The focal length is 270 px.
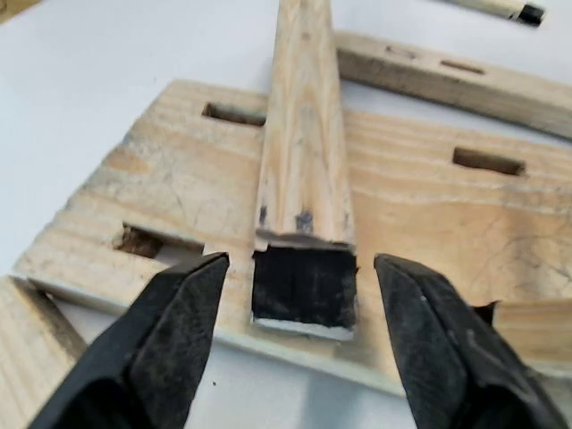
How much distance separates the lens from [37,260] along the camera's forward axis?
4.36 inches

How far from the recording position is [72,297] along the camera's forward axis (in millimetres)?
112

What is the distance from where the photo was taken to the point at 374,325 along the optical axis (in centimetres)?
10.0

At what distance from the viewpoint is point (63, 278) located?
4.22 inches

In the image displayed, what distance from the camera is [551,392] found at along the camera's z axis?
0.271 feet

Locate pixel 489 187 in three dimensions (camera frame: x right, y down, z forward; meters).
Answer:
(0.095, -0.023, 0.132)

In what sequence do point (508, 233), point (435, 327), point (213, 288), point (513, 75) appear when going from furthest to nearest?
point (513, 75) > point (508, 233) > point (213, 288) > point (435, 327)

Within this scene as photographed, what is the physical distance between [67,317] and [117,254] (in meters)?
0.039

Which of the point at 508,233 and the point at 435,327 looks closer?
the point at 435,327

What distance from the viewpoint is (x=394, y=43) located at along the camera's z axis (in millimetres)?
202

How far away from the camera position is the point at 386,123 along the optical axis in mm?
153

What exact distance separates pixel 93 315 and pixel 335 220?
0.373 feet

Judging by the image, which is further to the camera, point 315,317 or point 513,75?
point 513,75

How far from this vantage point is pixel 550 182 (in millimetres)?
134

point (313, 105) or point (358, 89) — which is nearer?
point (313, 105)

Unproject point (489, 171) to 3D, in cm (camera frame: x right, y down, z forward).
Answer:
(9.9, -3.2, 13.7)

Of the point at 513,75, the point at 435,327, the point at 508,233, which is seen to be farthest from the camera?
the point at 513,75

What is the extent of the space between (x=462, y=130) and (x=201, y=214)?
0.481 ft

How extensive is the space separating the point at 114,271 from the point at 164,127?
8.6 centimetres

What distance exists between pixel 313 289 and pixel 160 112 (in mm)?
138

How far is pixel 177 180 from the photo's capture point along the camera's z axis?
0.434ft

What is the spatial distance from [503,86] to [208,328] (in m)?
0.228

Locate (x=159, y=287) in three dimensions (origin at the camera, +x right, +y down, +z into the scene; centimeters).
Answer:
(-3.4, 1.3, 6.9)
